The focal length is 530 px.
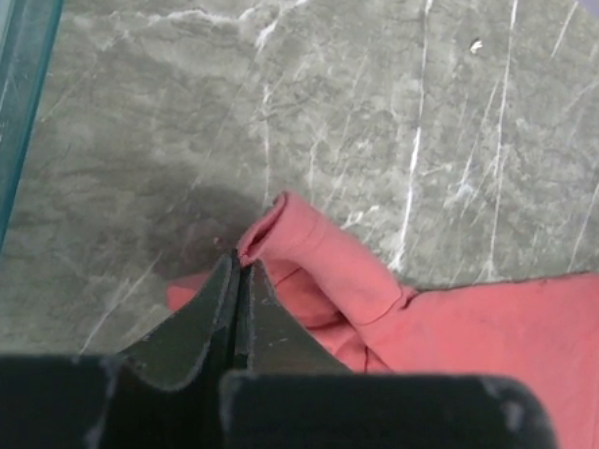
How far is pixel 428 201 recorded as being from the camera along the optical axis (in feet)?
1.297

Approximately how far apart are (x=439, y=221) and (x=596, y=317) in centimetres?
28.6

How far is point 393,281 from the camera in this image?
0.343 metres

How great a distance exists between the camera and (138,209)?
26.3 centimetres

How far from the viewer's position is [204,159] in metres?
0.282

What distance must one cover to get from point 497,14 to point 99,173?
1.089 ft

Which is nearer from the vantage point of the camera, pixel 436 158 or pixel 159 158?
pixel 159 158

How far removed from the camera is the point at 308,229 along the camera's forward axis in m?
0.275

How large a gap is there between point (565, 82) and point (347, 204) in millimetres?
276

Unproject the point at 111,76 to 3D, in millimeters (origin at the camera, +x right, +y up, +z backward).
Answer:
(-91, 71, -246)

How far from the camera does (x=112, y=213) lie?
256 millimetres

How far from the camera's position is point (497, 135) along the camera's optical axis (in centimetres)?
43.4

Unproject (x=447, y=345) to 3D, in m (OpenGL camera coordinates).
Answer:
(0.114, -0.094, -0.421)

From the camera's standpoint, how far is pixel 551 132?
0.481 metres

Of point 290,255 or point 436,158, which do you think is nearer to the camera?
point 290,255

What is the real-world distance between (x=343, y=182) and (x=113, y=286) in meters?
0.157

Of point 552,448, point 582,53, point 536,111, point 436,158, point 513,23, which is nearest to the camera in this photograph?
point 552,448

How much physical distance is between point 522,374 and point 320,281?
0.977 feet

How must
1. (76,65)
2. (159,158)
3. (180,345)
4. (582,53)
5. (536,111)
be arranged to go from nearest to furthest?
(180,345) → (76,65) → (159,158) → (536,111) → (582,53)

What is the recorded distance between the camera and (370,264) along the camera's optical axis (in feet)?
1.035

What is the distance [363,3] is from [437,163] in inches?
5.10

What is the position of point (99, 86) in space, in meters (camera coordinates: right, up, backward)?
(-0.095, 0.066, -0.243)

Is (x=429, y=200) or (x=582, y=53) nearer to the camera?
(x=429, y=200)
